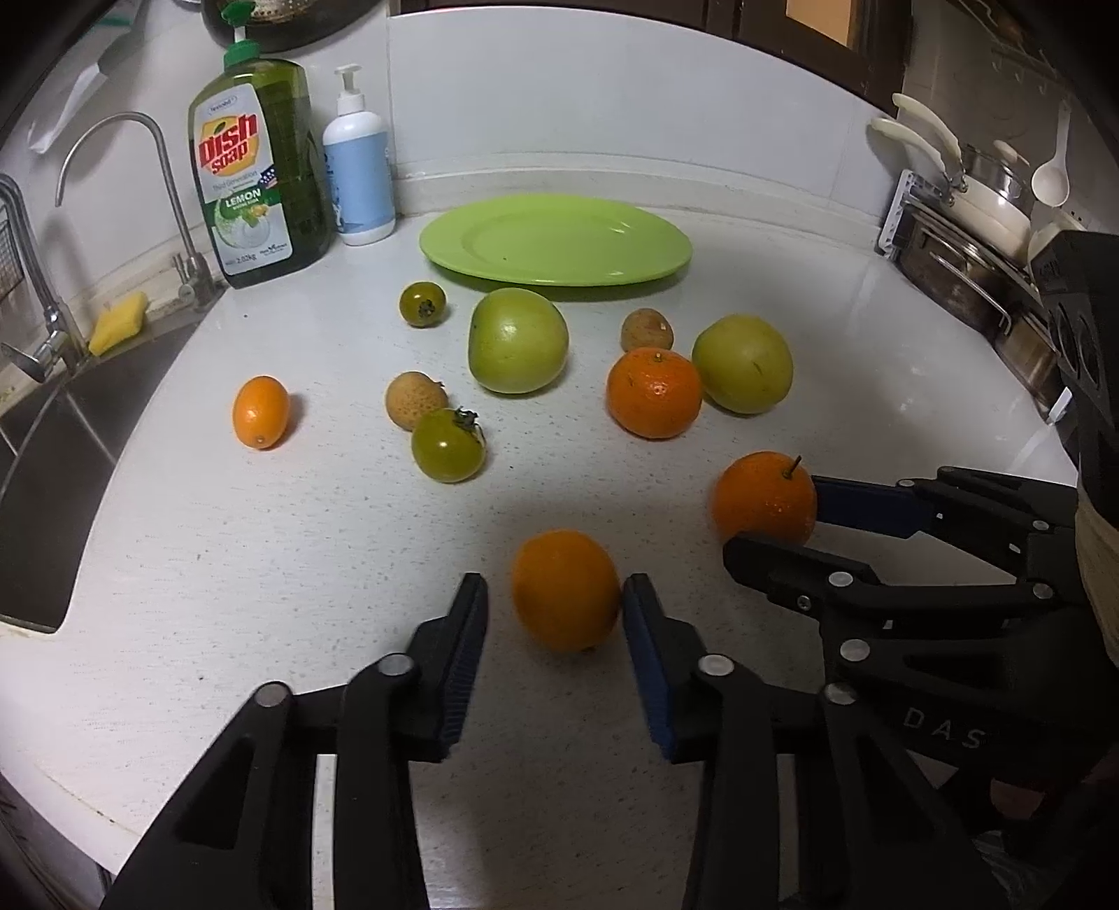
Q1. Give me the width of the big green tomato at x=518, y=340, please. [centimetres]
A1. 4 centimetres

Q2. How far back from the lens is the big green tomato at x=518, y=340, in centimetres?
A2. 17 centimetres

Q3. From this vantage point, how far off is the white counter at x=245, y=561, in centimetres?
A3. 14 centimetres

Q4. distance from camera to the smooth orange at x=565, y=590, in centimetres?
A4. 11 centimetres

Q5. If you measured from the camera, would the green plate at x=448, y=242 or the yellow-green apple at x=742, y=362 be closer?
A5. the yellow-green apple

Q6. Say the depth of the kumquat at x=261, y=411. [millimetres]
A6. 163 millimetres

